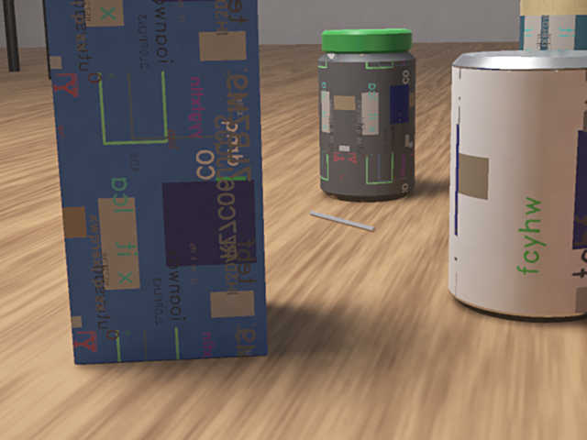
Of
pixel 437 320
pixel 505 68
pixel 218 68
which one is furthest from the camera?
pixel 437 320

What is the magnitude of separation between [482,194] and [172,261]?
0.434 feet

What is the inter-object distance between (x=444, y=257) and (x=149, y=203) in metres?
0.20

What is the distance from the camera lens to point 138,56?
0.32 m

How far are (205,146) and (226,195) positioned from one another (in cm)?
2.0

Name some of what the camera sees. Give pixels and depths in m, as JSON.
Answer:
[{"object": "can", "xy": [519, 184], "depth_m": 0.364}]

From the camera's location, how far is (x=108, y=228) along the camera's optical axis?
33.2 centimetres

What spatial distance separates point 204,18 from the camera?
31.8 centimetres

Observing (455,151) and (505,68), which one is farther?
(455,151)

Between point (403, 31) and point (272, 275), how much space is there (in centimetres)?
23.3

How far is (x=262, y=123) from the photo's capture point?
43.14 inches

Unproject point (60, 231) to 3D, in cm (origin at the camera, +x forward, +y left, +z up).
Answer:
(56.0, 14.5, -0.7)

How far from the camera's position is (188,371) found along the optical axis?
0.34 metres

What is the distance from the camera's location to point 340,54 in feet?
2.00

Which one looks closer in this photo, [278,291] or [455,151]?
[455,151]

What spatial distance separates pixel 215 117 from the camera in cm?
32.6

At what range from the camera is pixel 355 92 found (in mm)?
604

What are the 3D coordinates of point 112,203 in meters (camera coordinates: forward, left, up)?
(0.330, 0.066, 0.006)
